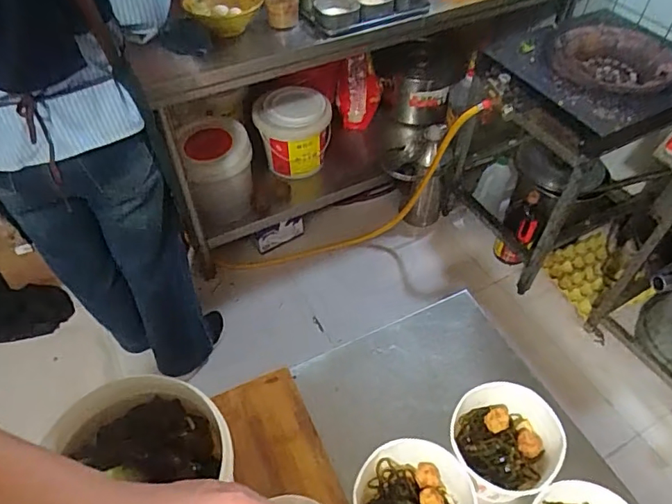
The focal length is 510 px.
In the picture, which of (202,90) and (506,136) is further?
(506,136)

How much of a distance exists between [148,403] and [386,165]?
133.8cm

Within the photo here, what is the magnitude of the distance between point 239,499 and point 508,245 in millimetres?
1555

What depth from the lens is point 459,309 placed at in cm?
76.2

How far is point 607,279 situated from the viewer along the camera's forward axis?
1751 mm

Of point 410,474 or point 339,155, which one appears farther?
point 339,155

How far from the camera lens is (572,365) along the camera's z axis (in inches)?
63.42

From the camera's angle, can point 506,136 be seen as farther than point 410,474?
Yes

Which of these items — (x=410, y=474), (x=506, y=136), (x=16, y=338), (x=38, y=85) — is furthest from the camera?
(x=506, y=136)

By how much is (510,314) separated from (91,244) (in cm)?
129.6

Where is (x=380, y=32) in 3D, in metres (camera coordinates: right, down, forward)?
(0.113, -0.553, 1.294)

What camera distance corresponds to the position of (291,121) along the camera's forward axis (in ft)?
5.549

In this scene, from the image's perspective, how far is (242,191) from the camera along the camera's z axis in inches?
63.46

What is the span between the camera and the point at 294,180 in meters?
1.792

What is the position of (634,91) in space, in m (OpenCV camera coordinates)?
(0.743, -0.400, 1.274)

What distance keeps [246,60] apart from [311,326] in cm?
87.2

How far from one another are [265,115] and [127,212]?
0.753 metres

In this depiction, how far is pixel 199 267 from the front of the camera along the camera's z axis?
1696 mm

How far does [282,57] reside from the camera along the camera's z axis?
4.005 feet

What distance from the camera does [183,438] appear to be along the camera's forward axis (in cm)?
47.3

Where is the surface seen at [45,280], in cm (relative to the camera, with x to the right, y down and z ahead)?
(-96.7, 9.4, 170.5)

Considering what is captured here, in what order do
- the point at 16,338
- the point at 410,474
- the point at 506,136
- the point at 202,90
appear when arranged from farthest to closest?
1. the point at 506,136
2. the point at 16,338
3. the point at 202,90
4. the point at 410,474

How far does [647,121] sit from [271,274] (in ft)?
3.868
